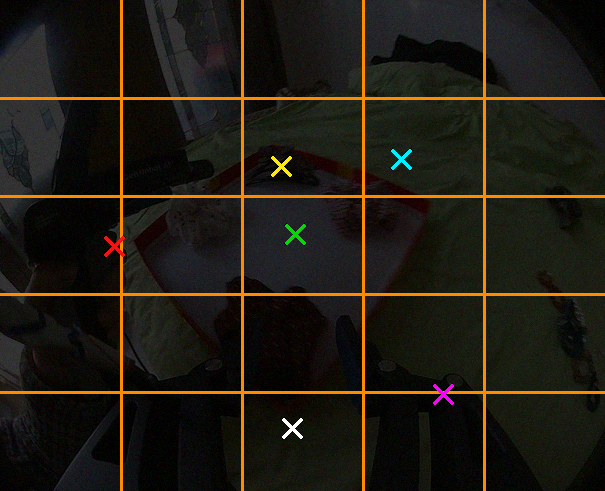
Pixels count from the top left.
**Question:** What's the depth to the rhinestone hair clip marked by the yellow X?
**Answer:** 287 mm

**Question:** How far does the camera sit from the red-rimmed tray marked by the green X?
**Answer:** 250 mm

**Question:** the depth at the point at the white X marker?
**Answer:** 135 mm

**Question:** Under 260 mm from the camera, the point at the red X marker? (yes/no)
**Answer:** yes

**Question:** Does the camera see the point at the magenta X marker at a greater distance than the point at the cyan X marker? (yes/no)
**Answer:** no

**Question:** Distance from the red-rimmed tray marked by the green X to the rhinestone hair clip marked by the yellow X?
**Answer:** 104 mm

